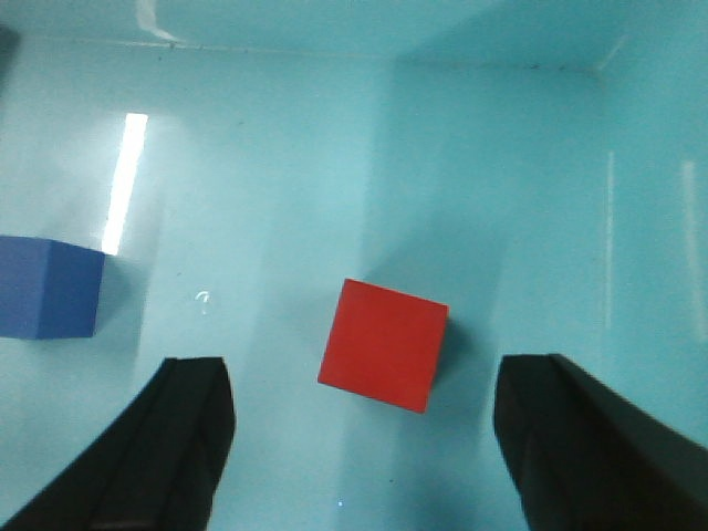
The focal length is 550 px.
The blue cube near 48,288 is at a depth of 0.192 metres.
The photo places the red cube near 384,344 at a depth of 0.177 metres.
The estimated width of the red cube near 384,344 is 0.035 metres.
